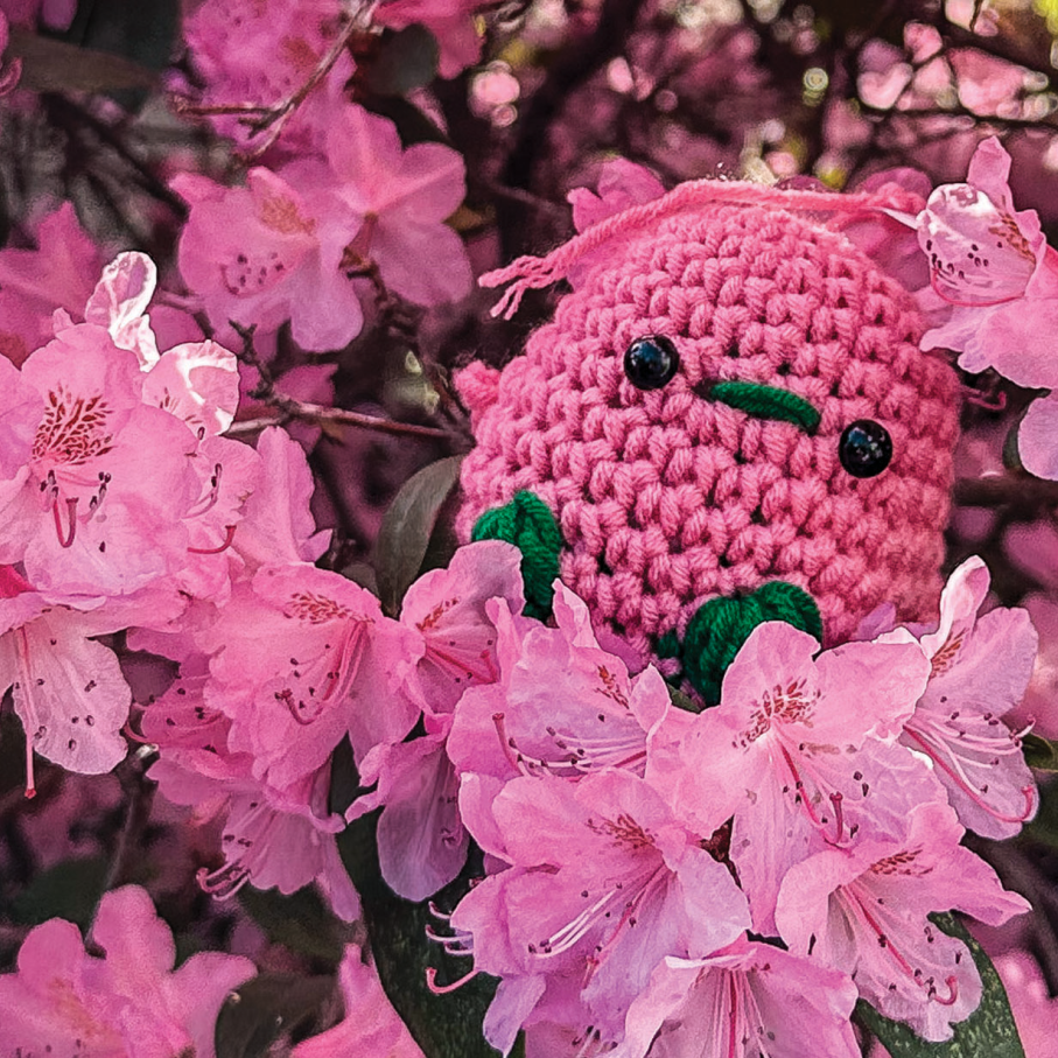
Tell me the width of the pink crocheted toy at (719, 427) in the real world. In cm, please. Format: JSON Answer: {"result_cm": 9.2}
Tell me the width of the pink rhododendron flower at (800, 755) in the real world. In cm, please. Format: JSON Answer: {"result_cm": 4.6}
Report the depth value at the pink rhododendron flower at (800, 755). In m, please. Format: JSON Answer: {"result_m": 0.322}
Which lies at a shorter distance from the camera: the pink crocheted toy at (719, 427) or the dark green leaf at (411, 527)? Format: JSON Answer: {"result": "pink crocheted toy"}
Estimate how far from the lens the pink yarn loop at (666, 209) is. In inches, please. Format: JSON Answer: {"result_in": 14.8}
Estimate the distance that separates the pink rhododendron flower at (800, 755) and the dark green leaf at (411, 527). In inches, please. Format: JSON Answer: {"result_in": 4.2}
